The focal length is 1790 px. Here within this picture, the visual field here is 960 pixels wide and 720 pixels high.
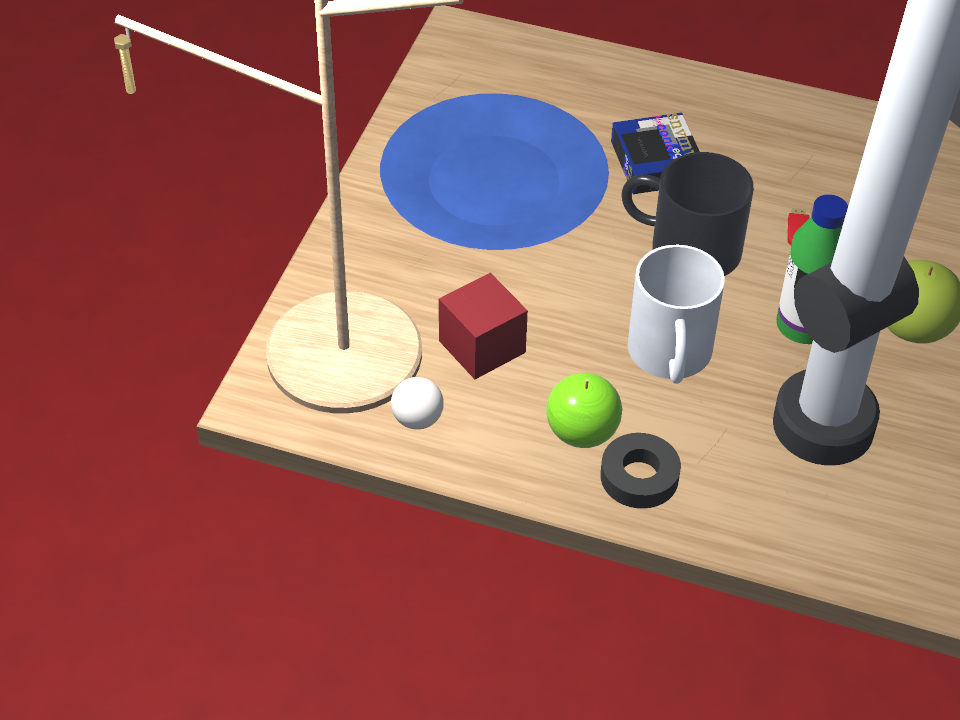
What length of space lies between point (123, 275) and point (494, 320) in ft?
4.212

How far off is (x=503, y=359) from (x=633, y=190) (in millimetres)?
261

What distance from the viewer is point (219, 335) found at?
2669mm

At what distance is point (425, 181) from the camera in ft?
5.865

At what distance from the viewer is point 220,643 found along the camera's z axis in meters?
2.319

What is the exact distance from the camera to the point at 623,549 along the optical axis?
151.4cm

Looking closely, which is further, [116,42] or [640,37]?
[640,37]

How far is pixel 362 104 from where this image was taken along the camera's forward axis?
301.5 cm

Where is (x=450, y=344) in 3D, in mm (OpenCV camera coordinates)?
(-27, -14, 1636)

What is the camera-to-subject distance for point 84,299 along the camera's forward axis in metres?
2.713

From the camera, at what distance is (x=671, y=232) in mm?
1681

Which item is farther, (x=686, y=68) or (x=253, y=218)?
(x=253, y=218)

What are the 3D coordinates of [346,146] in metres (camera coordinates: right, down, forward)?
(-0.220, -0.351, 2.946)

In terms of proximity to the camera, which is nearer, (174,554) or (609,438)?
(609,438)

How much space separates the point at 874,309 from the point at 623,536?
28.3cm

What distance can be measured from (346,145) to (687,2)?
2.322 ft

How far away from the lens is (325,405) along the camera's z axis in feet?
5.209

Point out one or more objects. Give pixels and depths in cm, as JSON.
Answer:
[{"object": "mug", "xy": [699, 193], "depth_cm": 173.9}, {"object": "box", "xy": [651, 145], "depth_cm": 179.5}]
